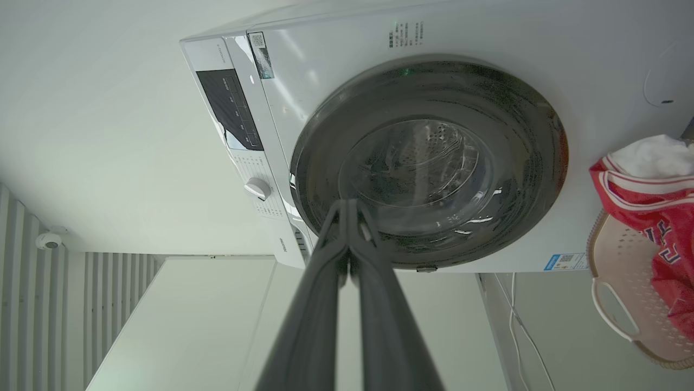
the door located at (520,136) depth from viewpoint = 41 centimeters
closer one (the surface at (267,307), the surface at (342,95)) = the surface at (342,95)
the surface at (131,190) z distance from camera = 138 centimeters
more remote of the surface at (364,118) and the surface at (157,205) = the surface at (157,205)
